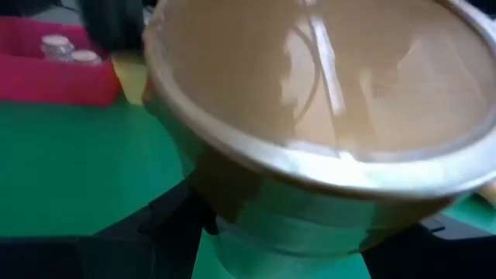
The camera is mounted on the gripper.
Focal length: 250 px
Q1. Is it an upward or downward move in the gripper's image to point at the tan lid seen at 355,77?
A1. up

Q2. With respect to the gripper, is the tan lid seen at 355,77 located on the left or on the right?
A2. right

